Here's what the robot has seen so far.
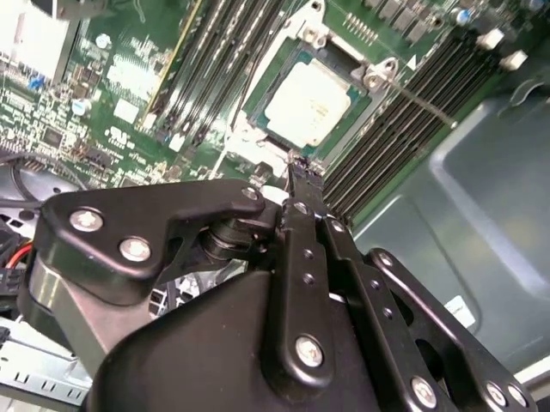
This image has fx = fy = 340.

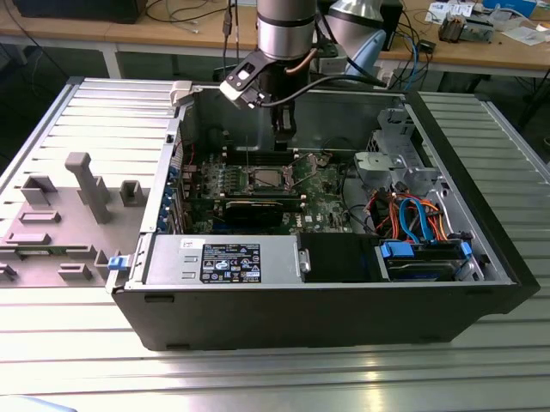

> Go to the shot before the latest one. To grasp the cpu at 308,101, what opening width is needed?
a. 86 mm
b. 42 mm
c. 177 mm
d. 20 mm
b.
